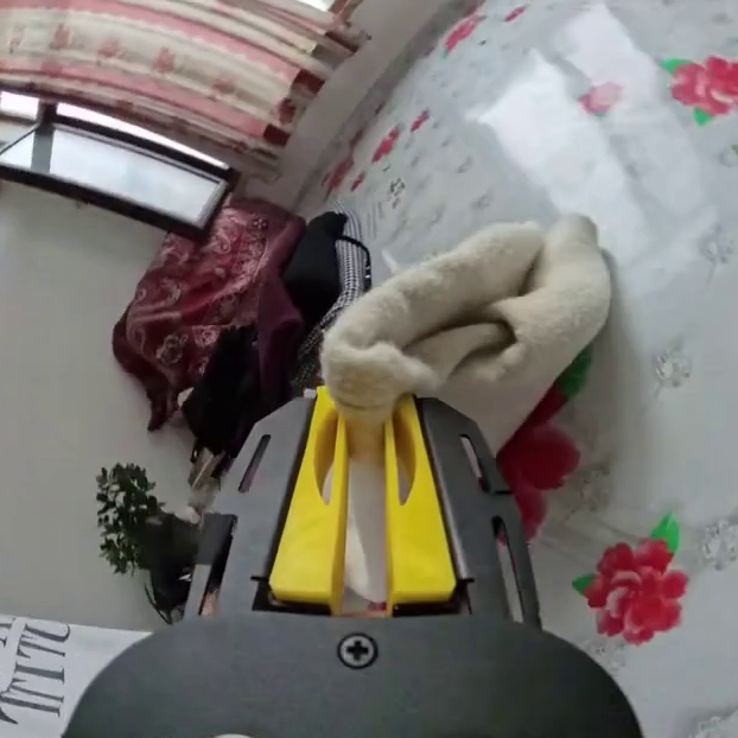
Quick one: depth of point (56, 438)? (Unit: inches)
That's 42.0 inches.
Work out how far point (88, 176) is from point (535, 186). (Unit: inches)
It's about 82.5 inches.
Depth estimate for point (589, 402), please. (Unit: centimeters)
25.3 centimeters from the camera.
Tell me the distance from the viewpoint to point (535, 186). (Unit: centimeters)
38.9 centimeters, roughly.
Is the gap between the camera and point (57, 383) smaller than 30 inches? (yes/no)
no
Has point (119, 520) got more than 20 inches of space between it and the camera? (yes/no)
yes
